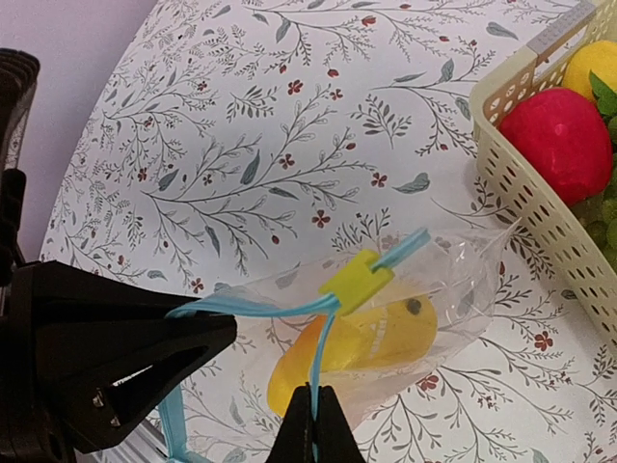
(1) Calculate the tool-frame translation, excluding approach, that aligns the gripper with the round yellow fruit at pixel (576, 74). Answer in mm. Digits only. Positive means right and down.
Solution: 180, -117
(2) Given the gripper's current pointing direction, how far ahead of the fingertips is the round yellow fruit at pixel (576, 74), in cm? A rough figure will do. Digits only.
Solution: 12
